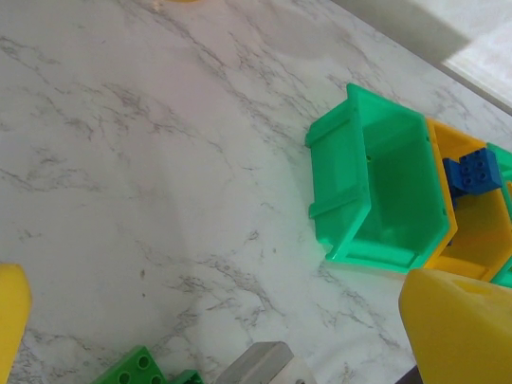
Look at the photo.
**Assuming x increases rightward, does the green bin seen at (377,210) have a larger x-coordinate than the image's centre pixel?**
yes

**Is `depth(the blue brick seen at (481,176)) - depth(the green lego seen at (135,378))` positive or negative?**
positive

**Would a left-to-right scan of this photo reach the green lego seen at (135,378) before the blue brick seen at (481,176)?**
yes

**Suppose the wrist-camera picture is spun 180 degrees. Of the green lego seen at (135,378) or the blue brick seen at (481,176), which ends up closer to the image's bottom?**
the blue brick

**Suppose the picture is drawn on a screen starting at its bottom row. Which shows up first, the blue brick seen at (481,176) or the green lego seen at (135,378)?**
the green lego

**Which way should the wrist shift in the image, right or left, to go from hovering above the green lego seen at (135,378) to hovering above the blue brick seen at (481,176)?**
right

